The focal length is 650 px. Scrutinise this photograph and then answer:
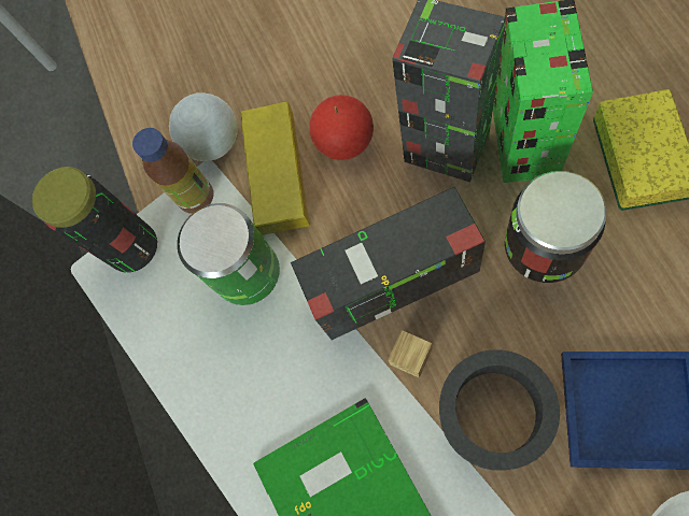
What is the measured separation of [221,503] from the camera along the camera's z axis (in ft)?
4.27

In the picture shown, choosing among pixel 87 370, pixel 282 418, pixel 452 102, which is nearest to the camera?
pixel 452 102

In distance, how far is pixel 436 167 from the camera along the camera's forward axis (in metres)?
0.70

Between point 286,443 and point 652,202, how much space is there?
0.44 metres

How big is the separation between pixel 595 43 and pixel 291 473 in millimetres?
569

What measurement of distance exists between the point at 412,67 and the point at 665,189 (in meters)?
0.29

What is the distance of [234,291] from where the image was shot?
639 millimetres

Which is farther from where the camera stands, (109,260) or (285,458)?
(109,260)

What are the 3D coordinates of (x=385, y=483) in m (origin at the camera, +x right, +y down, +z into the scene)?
(0.039, 0.210, 0.607)

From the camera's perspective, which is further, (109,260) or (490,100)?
(109,260)

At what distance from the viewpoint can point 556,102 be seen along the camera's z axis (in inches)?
21.60

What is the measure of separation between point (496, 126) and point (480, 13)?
0.593 ft

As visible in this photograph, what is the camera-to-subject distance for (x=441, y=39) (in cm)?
53.8

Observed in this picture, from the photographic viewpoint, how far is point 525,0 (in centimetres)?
76.4

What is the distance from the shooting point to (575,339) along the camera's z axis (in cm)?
63.5

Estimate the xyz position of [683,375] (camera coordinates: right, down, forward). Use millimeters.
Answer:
(316, 110, 609)

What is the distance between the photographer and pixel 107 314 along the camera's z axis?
0.71m
